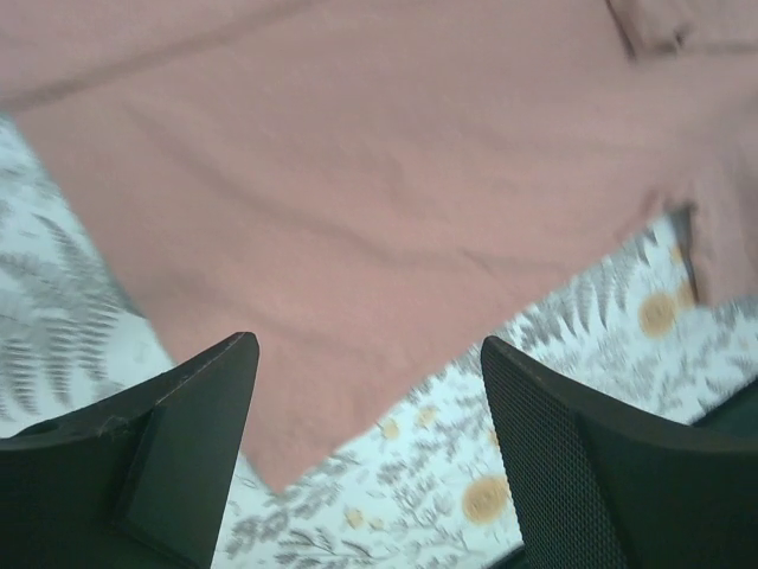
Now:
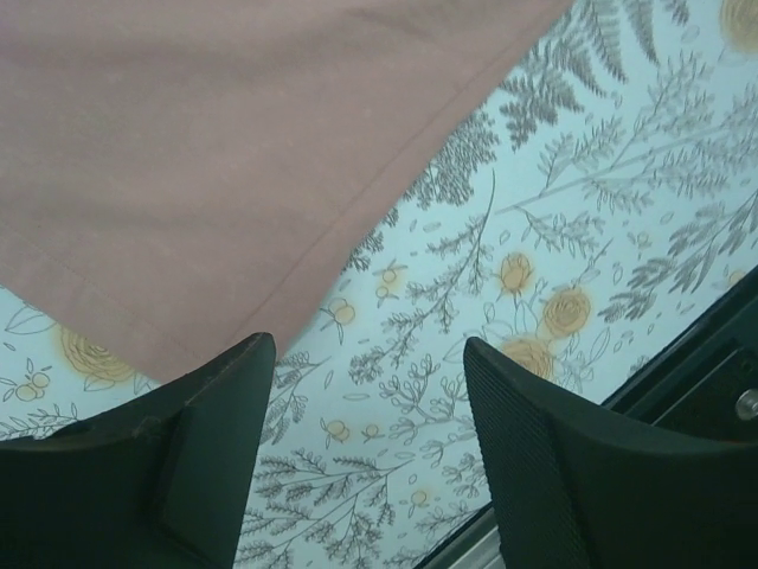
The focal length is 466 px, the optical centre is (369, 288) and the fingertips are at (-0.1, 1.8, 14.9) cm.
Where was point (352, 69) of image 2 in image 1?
[447, 279]
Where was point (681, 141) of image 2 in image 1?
[609, 376]
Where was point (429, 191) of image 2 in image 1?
[467, 364]
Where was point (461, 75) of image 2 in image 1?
[504, 300]
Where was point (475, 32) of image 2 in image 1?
[519, 280]
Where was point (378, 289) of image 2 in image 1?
[417, 420]
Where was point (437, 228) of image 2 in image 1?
[465, 389]
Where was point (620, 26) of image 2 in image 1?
[592, 303]
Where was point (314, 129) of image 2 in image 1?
[415, 308]
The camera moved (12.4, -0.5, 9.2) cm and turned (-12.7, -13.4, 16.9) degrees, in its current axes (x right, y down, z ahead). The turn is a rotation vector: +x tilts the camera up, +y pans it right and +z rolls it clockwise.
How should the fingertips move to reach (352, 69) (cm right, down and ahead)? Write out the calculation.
Match in image 1: (447, 279)
Lens distortion: small
With the camera's turn undone = (447, 279) rotated by (12.7, 13.4, -16.9) degrees = (547, 128)
Disparity in x = 547 - 352 = 195 px
Pixels from centre = 547 - 369 = 178 px
Depth = (focal length * move right - pixels from centre * move ahead) / disparity = (466 * 12.4 - 178 * 9.2) / 195 = (5778.4 - 1637.6) / 195 = 4140.8 / 195 = 21.2 cm
Right of the camera = (x - centre x) * depth / focal length = (352 - 369) * 21.2 / 466 = -0.8 cm
Down from the camera = (y - centre y) * depth / focal length = (69 - 288) * 21.2 / 466 = -10.0 cm
From the fingertips = (right, down, depth) - fingertips = (-0.8, -10.0, 21.2) - (-0.1, 1.8, 14.9) = (-0.7, -11.8, 6.3) cm
Between the fingers? no
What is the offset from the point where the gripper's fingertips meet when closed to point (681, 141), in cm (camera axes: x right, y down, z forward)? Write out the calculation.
Match in image 1: (609, 376)
Lens distortion: small
With the camera's turn undone = (609, 376) rotated by (12.7, 13.4, -16.9) degrees = (771, 175)
Disparity in x = 771 - 681 = 90 px
Pixels from centre = 771 - 369 = 402 px
Depth = (focal length * move right - pixels from centre * move ahead) / disparity = (466 * 12.4 - 402 * 9.2) / 90 = (5778.4 - 3698.4) / 90 = 2080 / 90 = 23.1 cm
Right of the camera ≈ 15.7 cm
Down from the camera ≈ -7.4 cm
From the fingertips = (right, down, depth) - fingertips = (15.7, -7.4, 23.1) - (-0.1, 1.8, 14.9) = (15.8, -9.2, 8.2) cm
Between the fingers? no
